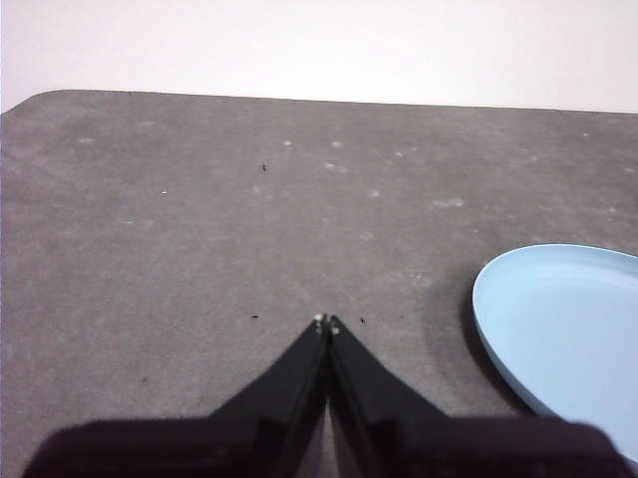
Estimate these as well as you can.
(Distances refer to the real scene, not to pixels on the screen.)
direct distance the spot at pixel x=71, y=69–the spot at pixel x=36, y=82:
60 millimetres.
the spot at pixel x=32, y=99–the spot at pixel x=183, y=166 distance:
337 millimetres.
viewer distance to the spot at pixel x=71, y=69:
700 millimetres.
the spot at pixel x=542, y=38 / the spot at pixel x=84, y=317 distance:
774 millimetres.
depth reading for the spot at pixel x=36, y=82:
704 millimetres.
